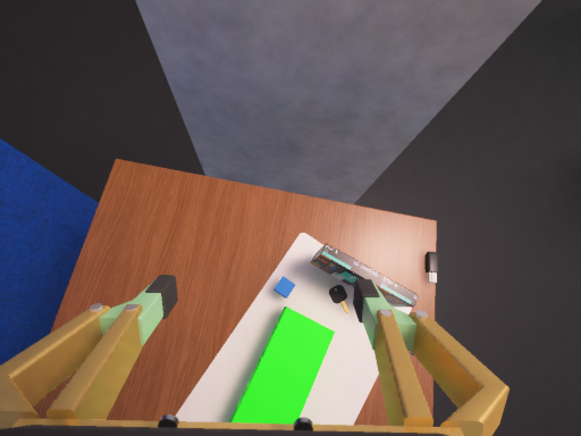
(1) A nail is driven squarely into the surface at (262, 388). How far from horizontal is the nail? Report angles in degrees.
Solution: 90 deg
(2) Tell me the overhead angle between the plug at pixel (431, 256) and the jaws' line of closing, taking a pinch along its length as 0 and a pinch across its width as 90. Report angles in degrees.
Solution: 85 deg
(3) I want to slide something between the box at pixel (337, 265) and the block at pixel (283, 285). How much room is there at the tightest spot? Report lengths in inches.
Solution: 1.6 in
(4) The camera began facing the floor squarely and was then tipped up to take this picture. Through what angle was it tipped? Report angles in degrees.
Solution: 17 deg
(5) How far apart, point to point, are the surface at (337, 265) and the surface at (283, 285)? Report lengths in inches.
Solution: 3.4 in
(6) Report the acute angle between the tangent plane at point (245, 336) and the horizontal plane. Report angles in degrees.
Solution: 0 deg
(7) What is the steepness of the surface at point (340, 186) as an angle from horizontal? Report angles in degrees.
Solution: 90 deg
